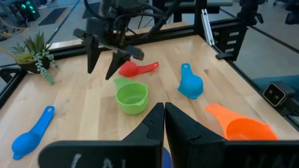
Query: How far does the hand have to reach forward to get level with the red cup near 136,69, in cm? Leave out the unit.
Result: 39.0
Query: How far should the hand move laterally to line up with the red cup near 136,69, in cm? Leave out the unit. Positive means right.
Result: -5.9
